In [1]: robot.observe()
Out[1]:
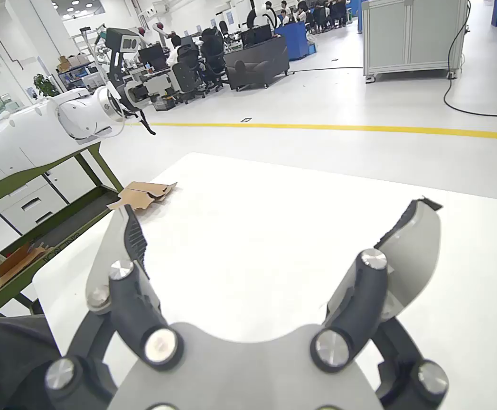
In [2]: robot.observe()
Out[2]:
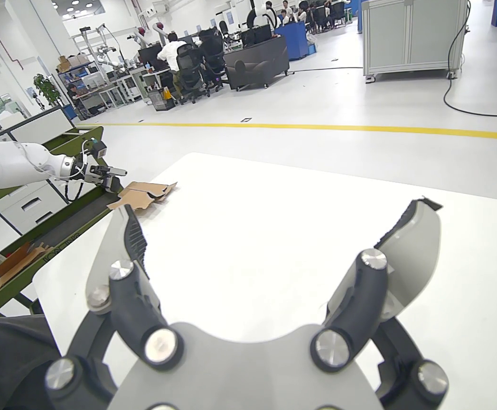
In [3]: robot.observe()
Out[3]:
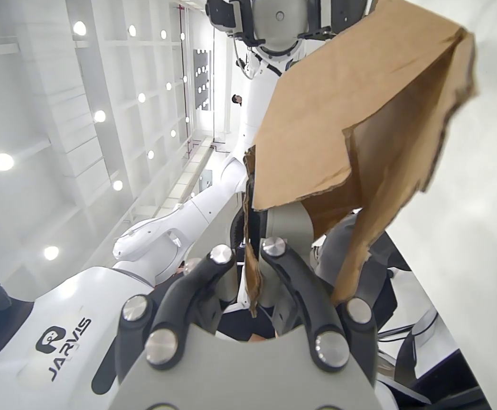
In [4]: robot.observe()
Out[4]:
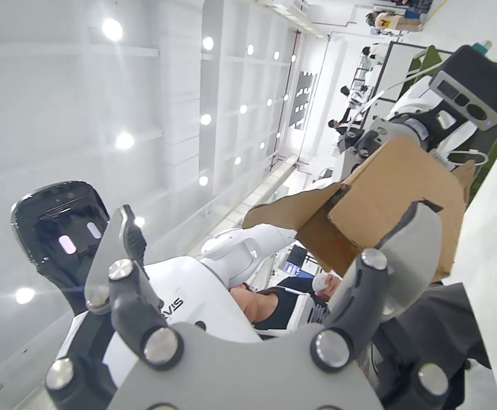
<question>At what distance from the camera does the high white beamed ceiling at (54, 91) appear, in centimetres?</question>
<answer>288.1 centimetres</answer>
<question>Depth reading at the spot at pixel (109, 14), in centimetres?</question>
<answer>301.2 centimetres</answer>
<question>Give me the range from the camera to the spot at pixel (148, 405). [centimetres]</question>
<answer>5.1 centimetres</answer>
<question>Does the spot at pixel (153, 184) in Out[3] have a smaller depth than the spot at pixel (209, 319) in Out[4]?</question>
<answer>no</answer>
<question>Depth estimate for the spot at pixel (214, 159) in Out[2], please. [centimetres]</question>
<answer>77.9 centimetres</answer>
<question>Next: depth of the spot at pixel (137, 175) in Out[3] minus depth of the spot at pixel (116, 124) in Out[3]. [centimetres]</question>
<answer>101.0 centimetres</answer>
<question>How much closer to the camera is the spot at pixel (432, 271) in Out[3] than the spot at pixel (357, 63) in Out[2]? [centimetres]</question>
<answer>289.4 centimetres</answer>
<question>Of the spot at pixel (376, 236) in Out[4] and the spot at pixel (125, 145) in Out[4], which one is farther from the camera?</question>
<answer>the spot at pixel (125, 145) in Out[4]</answer>
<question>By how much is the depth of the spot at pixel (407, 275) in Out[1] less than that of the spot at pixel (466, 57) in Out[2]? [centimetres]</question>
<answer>239.1 centimetres</answer>
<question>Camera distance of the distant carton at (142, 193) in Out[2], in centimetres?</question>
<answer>69.8 centimetres</answer>
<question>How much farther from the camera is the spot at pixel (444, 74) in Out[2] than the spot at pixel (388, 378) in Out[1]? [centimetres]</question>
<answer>219.8 centimetres</answer>
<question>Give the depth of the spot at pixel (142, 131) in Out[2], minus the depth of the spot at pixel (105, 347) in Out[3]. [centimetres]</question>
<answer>352.0 centimetres</answer>
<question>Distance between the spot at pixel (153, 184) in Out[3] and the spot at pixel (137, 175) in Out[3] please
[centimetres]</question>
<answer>51.6 centimetres</answer>
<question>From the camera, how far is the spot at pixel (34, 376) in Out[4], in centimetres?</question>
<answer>352.6 centimetres</answer>
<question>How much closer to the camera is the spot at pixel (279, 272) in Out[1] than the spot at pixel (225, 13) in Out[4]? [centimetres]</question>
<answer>395.7 centimetres</answer>
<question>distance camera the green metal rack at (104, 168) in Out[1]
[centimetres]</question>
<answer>93.9 centimetres</answer>
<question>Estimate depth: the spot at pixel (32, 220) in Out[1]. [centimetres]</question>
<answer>136.1 centimetres</answer>
